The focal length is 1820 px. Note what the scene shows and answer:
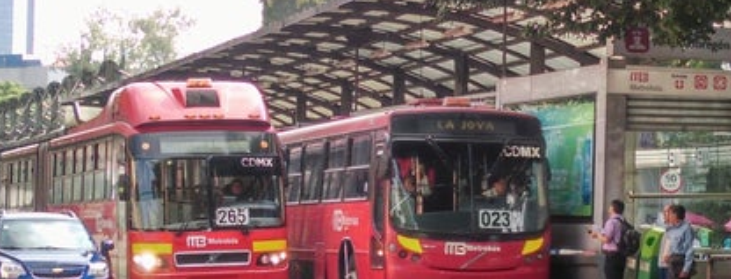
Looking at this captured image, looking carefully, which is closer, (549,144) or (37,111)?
(549,144)

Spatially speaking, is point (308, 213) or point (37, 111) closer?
point (308, 213)

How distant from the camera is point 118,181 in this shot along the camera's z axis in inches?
1084

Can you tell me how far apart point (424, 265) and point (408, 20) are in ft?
23.8

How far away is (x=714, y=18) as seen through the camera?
76.2 feet

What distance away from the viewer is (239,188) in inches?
1078

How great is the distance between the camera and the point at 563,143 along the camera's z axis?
1119 inches

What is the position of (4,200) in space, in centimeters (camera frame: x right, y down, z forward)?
(-842, 144, 4256)

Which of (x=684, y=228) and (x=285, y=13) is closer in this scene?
(x=684, y=228)

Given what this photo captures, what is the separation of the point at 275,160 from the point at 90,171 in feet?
14.4

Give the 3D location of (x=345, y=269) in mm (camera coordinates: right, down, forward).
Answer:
(-311, 2001, 27989)

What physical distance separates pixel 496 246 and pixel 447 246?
72 centimetres

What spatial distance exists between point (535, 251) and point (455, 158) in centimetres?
178

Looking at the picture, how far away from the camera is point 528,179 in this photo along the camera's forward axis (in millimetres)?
26557

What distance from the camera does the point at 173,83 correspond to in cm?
2857

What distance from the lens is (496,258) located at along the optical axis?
26.1m

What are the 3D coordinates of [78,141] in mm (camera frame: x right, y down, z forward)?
(-5011, 31, 31814)

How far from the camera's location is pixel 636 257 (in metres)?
26.1

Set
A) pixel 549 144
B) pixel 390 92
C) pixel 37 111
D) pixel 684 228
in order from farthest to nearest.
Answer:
pixel 37 111
pixel 390 92
pixel 549 144
pixel 684 228

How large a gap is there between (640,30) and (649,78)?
0.90m

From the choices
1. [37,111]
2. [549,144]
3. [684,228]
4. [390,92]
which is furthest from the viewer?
[37,111]

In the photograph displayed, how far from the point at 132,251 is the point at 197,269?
99 cm

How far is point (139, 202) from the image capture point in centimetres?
2705
